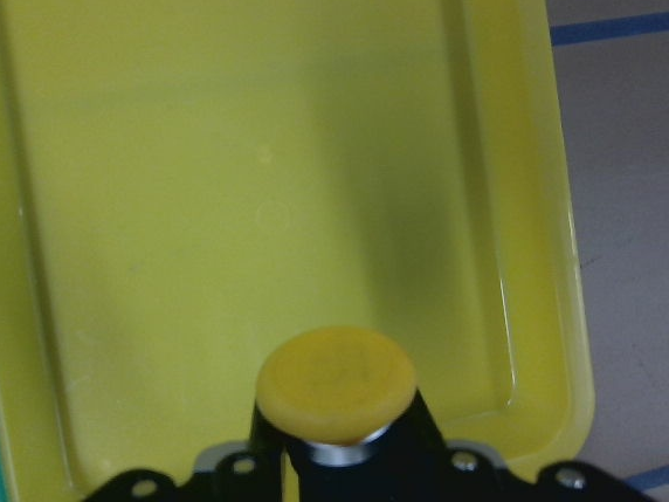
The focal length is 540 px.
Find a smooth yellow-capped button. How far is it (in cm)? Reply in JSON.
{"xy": [335, 384], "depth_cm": 13.7}
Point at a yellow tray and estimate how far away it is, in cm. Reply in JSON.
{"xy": [220, 148], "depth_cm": 24.7}
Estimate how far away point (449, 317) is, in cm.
26.2
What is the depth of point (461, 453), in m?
0.11
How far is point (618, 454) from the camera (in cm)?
28.2
